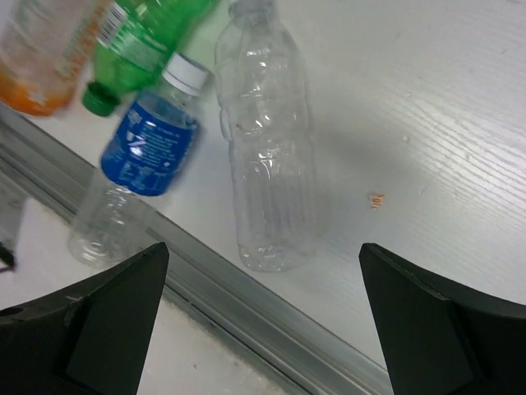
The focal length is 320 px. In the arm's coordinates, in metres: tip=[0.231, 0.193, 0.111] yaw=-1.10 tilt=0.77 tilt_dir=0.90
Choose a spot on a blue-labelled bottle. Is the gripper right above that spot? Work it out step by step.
Blue-labelled bottle: pixel (145, 155)
Spot straight below the gripper: (321, 205)
Error right in the picture: about -0.129 m
Error up in the picture: about 0.041 m
Picture right, in the arm's axes = (cos(yaw), sin(yaw)) = (cos(-1.10), sin(-1.10)) = (0.454, -0.891)
Picture up, in the arm's axes = (-sin(yaw), cos(yaw)) = (0.891, 0.454)
Move = error right * picture right + error up * picture up = -0.129 * (0.454, -0.891) + 0.041 * (0.891, 0.454) = (-0.022, 0.134) m
Target = tip + move = (0.231, 0.193) + (-0.022, 0.134) = (0.209, 0.327) m
Length of the move = sqrt((-0.022)^2 + 0.134^2) = 0.136 m
Lined up (within 0.02 m)? 0.136 >= 0.02, so no
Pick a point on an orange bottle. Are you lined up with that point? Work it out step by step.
Orange bottle: pixel (48, 39)
Spot straight below the gripper: (321, 205)
Error right in the picture: about -0.234 m
Error up in the picture: about 0.143 m
Picture right, in the arm's axes = (cos(yaw), sin(yaw)) = (cos(-1.10), sin(-1.10)) = (0.454, -0.891)
Picture up, in the arm's axes = (-sin(yaw), cos(yaw)) = (0.891, 0.454)
Move = error right * picture right + error up * picture up = -0.234 * (0.454, -0.891) + 0.143 * (0.891, 0.454) = (0.021, 0.273) m
Target = tip + move = (0.231, 0.193) + (0.021, 0.273) = (0.252, 0.466) m
Length of the move = sqrt(0.021^2 + 0.273^2) = 0.274 m
Lined up (within 0.02 m)? 0.274 >= 0.02, so no
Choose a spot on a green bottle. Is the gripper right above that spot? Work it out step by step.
Green bottle: pixel (143, 30)
Spot straight below the gripper: (321, 205)
Error right in the picture: about -0.126 m
Error up in the picture: about 0.135 m
Picture right, in the arm's axes = (cos(yaw), sin(yaw)) = (cos(-1.10), sin(-1.10)) = (0.454, -0.891)
Picture up, in the arm's axes = (-sin(yaw), cos(yaw)) = (0.891, 0.454)
Move = error right * picture right + error up * picture up = -0.126 * (0.454, -0.891) + 0.135 * (0.891, 0.454) = (0.063, 0.174) m
Target = tip + move = (0.231, 0.193) + (0.063, 0.174) = (0.294, 0.367) m
Length of the move = sqrt(0.063^2 + 0.174^2) = 0.185 m
Lined up (within 0.02 m)? 0.185 >= 0.02, so no
